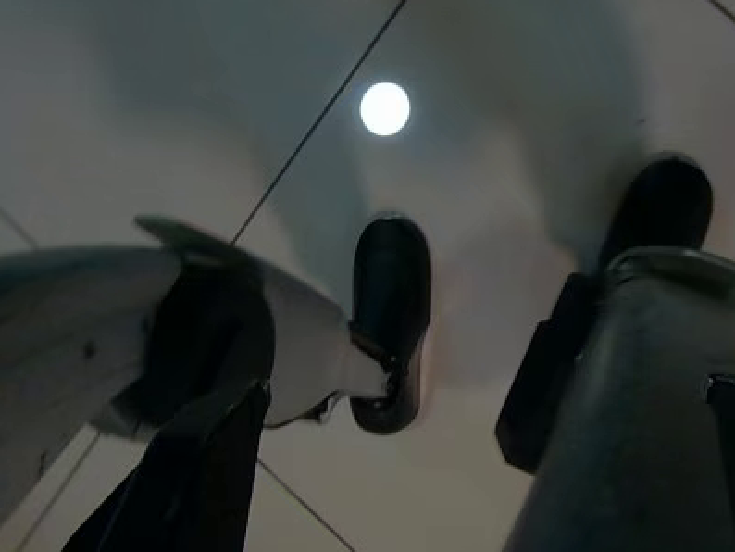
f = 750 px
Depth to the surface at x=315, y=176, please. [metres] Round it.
0.68 metres from the camera.

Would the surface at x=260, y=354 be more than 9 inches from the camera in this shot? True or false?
true

